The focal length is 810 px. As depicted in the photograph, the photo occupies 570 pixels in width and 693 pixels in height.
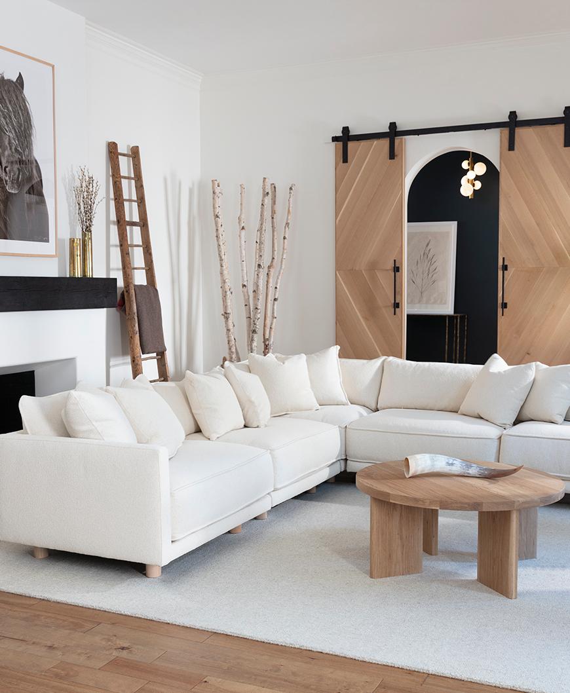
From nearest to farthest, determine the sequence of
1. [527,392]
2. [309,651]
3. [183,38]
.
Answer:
[309,651] → [527,392] → [183,38]

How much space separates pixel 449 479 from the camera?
12.4 feet

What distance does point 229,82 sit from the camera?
7.57m

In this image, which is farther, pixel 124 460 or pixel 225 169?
pixel 225 169

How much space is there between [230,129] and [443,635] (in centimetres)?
569

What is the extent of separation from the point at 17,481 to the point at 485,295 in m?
6.13

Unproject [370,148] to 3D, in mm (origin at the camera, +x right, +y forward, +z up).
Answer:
(741, 7027, 1718)

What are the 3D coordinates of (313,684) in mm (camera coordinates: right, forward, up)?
(93, 2648, -1104)

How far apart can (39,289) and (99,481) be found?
6.63ft

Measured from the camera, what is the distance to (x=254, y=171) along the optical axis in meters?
7.56

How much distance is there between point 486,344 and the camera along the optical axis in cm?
880

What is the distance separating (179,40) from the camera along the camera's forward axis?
647cm

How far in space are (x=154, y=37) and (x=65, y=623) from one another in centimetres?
476

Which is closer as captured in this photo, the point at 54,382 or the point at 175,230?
the point at 54,382

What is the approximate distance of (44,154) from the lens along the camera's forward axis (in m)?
5.50

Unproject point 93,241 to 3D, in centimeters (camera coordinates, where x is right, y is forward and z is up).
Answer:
(-149, 631, 82)

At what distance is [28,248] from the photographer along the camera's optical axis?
538 centimetres

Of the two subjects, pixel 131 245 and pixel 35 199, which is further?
pixel 131 245

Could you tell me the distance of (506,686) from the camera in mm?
2609

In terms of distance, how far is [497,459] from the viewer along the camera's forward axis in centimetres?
482

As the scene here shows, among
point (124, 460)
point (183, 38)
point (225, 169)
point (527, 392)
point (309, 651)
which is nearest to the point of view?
point (309, 651)

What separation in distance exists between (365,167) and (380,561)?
4.28 metres

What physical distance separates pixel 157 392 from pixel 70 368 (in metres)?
1.35
